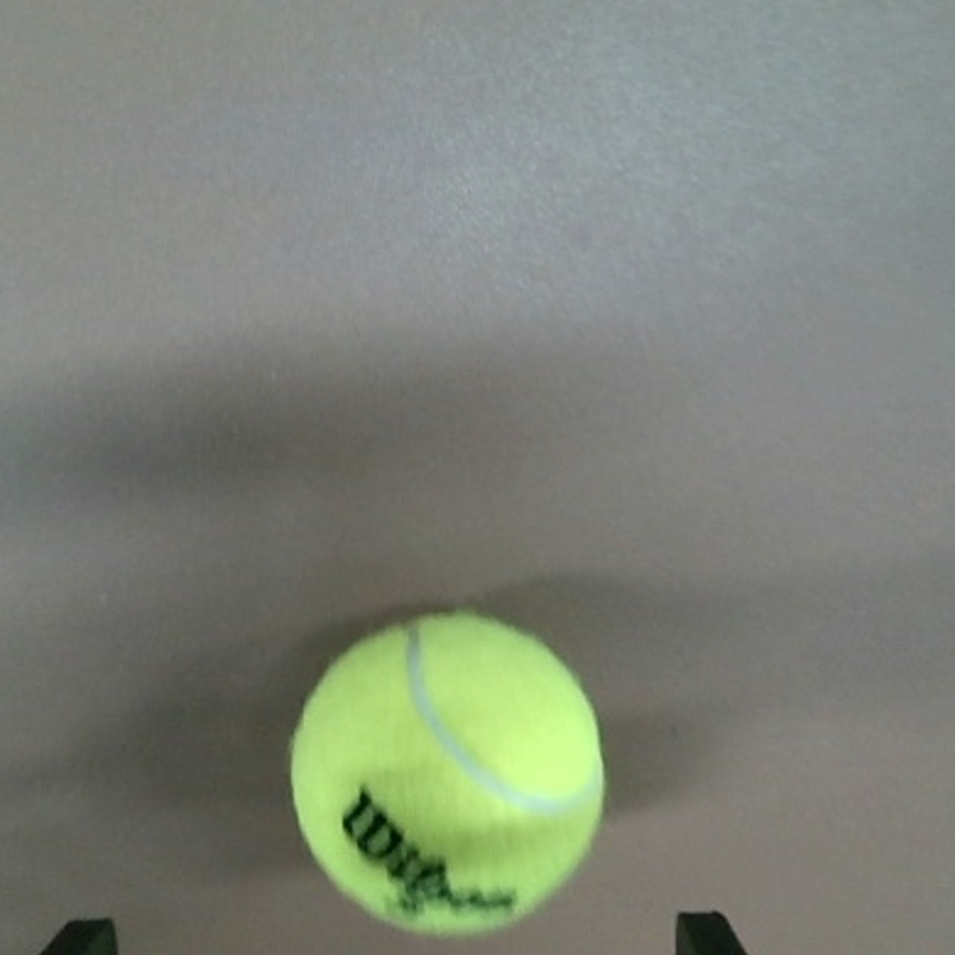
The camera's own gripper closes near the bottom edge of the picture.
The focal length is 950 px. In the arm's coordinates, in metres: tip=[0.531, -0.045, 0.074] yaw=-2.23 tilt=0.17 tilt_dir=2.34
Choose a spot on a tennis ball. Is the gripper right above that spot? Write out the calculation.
Tennis ball: at (446, 752)
Where the gripper would land: (408, 856)
Gap right in the image ≈ 0.007 m
Gap up in the image ≈ 0.020 m
Image right, in the arm's axes = (cos(yaw), sin(yaw)) = (cos(-2.23), sin(-2.23)) = (-0.612, -0.790)
Image up, in the arm's axes = (-sin(yaw), cos(yaw)) = (0.790, -0.612)
Move = gap right × image right + gap up × image up = 0.007 × (-0.612, -0.790) + 0.020 × (0.790, -0.612) = (0.012, -0.018) m
Goal = tip + move = (0.531, -0.045) + (0.012, -0.018) = (0.543, -0.063) m
Length of the move = √(0.012² + (-0.018)²) = 0.022 m
Lined up (within 0.02 m)? 0.022 ≥ 0.02, so no
